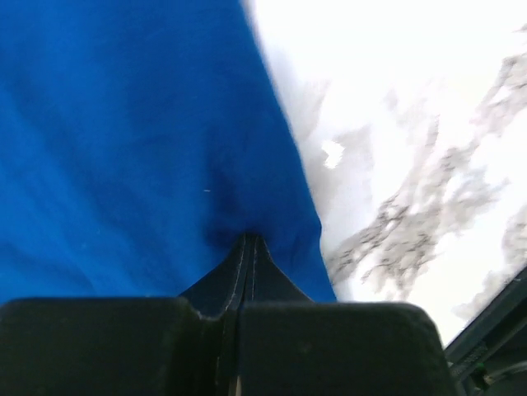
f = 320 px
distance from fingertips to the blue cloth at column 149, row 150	0.060 m
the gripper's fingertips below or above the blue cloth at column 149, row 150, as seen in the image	below
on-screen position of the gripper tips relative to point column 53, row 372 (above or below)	above
